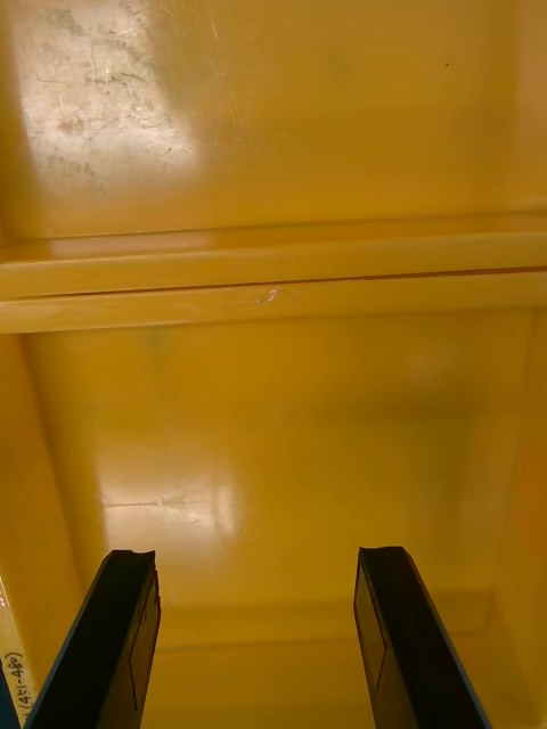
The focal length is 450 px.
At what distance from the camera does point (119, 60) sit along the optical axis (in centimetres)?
21.7

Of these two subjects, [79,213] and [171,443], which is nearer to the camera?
[79,213]

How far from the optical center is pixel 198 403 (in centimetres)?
27.5

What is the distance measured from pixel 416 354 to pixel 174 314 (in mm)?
149

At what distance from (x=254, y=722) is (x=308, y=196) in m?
0.337

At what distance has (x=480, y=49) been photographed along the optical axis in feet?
0.710

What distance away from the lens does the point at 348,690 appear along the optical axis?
0.308 m

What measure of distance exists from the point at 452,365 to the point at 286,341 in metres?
0.102

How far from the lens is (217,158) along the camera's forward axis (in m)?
0.231

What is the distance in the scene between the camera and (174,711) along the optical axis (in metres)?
0.308

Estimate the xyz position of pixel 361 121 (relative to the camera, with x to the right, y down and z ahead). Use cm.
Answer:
(5.0, -11.8, 22.6)

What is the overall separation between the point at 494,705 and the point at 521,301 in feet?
0.899

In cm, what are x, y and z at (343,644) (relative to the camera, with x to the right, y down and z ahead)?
(6.2, 22.1, 33.7)

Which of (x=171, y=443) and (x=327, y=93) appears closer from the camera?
(x=327, y=93)

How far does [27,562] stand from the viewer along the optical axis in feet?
0.863

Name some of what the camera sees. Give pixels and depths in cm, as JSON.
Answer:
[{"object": "bare yellow bin floor", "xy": [275, 456], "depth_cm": 28.8}]

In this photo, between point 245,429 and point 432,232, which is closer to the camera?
point 432,232

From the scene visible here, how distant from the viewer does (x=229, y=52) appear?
0.709ft
